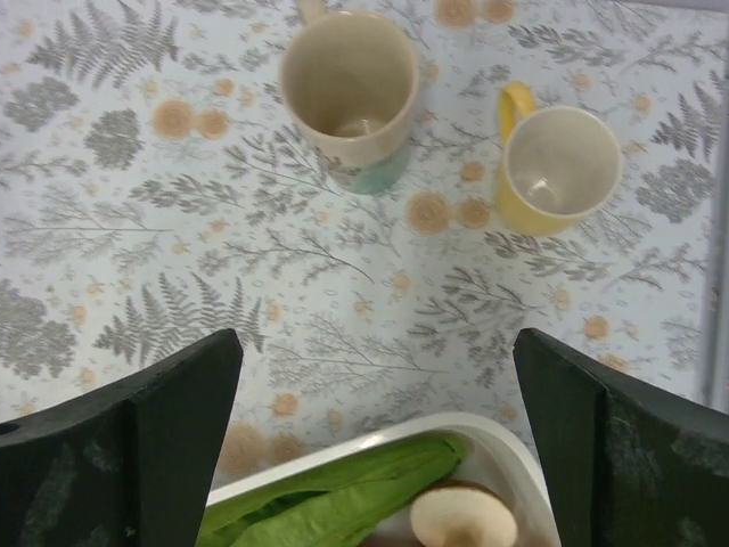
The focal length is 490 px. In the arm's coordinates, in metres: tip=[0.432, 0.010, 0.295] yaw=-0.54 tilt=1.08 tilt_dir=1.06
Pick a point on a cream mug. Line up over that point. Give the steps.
Cream mug: pixel (349, 63)
Going straight down, the gripper lands at: (400, 368)
Gap right in the picture ≈ -0.034 m
Gap up in the picture ≈ 0.220 m
Picture right, in the arm's axes = (cos(yaw), sin(yaw)) = (cos(-0.54), sin(-0.54)) = (0.858, -0.514)
Picture up, in the arm's axes = (-sin(yaw), cos(yaw)) = (0.514, 0.858)
Move = gap right × picture right + gap up × picture up = -0.034 × (0.858, -0.514) + 0.220 × (0.514, 0.858) = (0.084, 0.206) m
Target = tip + move = (0.432, 0.010) + (0.084, 0.206) = (0.516, 0.216) m
Distance to move = √(0.084² + 0.206²) = 0.222 m
Lined up to begin with (within 0.02 m)? 0.222 ≥ 0.02, so no
